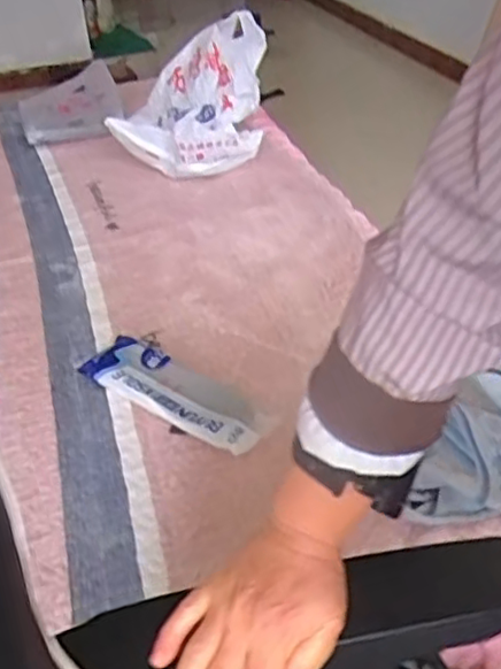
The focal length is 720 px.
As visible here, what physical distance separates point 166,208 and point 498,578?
3.854 ft

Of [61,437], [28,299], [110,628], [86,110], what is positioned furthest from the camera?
[86,110]

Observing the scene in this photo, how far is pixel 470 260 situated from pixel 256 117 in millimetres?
1623

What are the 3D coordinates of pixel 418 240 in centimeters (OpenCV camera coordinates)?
(8.8, -4.9, 37.5)

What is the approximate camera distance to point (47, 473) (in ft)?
3.06

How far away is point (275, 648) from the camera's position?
0.45m

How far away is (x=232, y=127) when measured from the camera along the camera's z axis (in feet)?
5.72

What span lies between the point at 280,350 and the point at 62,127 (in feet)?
3.92

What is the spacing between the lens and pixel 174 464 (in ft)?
3.05

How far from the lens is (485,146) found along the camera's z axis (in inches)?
12.68

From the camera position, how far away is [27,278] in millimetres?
1345

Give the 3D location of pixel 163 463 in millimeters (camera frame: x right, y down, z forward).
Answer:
(-112, 166, 935)

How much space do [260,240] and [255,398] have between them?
45.2cm

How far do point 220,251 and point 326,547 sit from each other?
960 millimetres

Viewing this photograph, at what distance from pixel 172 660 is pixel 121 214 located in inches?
47.90

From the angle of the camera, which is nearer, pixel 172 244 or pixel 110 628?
pixel 110 628

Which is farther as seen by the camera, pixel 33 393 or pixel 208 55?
pixel 208 55

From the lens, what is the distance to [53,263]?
139.4 centimetres

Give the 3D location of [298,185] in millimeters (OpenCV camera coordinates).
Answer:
(119, -371, 1788)

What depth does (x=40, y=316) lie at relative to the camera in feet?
4.11

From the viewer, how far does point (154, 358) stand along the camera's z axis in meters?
1.07

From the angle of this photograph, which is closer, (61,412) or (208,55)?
(61,412)

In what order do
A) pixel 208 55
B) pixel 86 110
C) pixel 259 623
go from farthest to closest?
pixel 86 110, pixel 208 55, pixel 259 623
